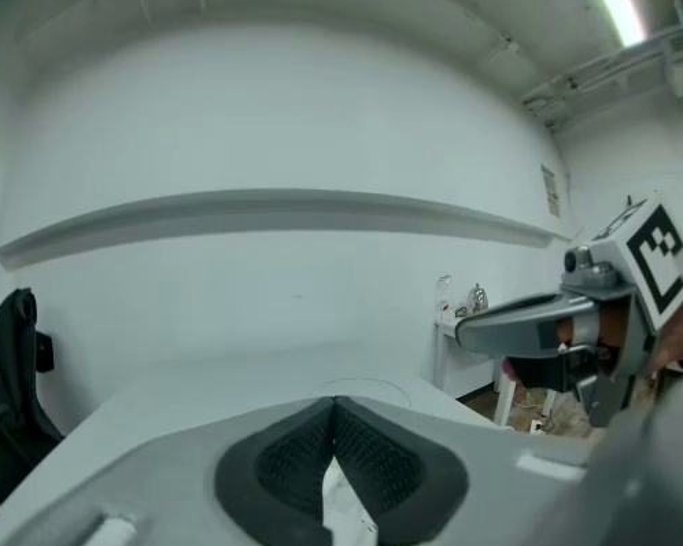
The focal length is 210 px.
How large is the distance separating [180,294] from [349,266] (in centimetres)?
90.2

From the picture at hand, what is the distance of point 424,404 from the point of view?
0.45 m

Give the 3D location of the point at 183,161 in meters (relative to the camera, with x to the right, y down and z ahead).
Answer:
(-0.730, -0.550, 0.782)

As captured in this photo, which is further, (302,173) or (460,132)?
(460,132)

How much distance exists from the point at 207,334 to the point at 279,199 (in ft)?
2.55

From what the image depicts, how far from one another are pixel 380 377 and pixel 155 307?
1125 millimetres

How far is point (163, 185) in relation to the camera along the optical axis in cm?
75.6

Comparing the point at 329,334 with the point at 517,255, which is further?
the point at 517,255

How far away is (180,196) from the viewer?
0.80 metres

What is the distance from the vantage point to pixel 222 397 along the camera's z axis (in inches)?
19.81

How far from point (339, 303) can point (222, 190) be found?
0.80 m

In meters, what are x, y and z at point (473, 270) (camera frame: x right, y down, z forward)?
(0.974, -0.034, 1.396)

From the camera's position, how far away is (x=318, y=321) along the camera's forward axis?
3.520 ft

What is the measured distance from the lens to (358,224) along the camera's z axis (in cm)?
116.7

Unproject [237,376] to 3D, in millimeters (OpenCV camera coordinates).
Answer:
(-380, 373, 646)

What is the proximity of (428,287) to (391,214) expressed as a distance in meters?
0.51

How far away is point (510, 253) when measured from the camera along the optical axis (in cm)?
152.7

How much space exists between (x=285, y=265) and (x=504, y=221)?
168.6 cm

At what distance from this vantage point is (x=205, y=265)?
93.1cm

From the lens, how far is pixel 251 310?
3.217 feet

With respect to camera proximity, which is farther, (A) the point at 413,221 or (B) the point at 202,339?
(A) the point at 413,221

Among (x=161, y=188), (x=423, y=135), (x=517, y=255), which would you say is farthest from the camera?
(x=517, y=255)

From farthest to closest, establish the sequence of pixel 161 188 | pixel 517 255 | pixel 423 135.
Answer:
pixel 517 255, pixel 423 135, pixel 161 188
